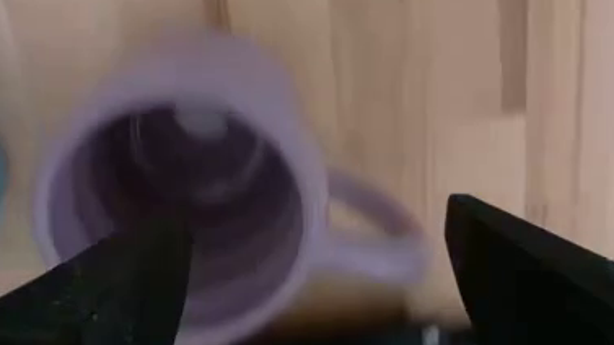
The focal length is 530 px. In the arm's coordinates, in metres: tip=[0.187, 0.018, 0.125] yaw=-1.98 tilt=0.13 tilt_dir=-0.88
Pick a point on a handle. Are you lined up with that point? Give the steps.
Handle: at (386, 259)
Spot straight below the gripper: (309, 162)
Gap right in the picture ≈ 0.026 m
Gap up in the picture ≈ -0.037 m
Picture right, in the arm's axes = (cos(yaw), sin(yaw)) = (cos(-1.98), sin(-1.98)) = (-0.398, -0.917)
Picture up, in the arm's axes = (-sin(yaw), cos(yaw)) = (0.917, -0.398)
Move = gap right * picture right + gap up * picture up = 0.026 * (-0.398, -0.917) + (-0.037) * (0.917, -0.398) = (-0.044, -0.009) m
Target = tip + move = (0.187, 0.018) + (-0.044, -0.009) = (0.143, 0.009) m
Distance to move = sqrt((-0.044)^2 + (-0.009)^2) = 0.045 m
Lined up (within 0.02 m)? 0.045 >= 0.02, so no
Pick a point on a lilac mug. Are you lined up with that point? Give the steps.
Lilac mug: at (188, 135)
Spot straight below the gripper: (309, 162)
Gap right in the picture ≈ -0.044 m
Gap up in the picture ≈ -0.020 m (as if seen from straight overhead; perspective puts the point's pixel above the landing spot)
Picture right, in the arm's axes = (cos(yaw), sin(yaw)) = (cos(-1.98), sin(-1.98)) = (-0.398, -0.917)
Picture up, in the arm's axes = (-sin(yaw), cos(yaw)) = (0.917, -0.398)
Move = gap right * picture right + gap up * picture up = -0.044 * (-0.398, -0.917) + (-0.020) * (0.917, -0.398) = (-0.001, 0.048) m
Target = tip + move = (0.187, 0.018) + (-0.001, 0.048) = (0.186, 0.066) m
Distance to move = sqrt((-0.001)^2 + 0.048^2) = 0.048 m
Lined up (within 0.02 m)? 0.048 >= 0.02, so no
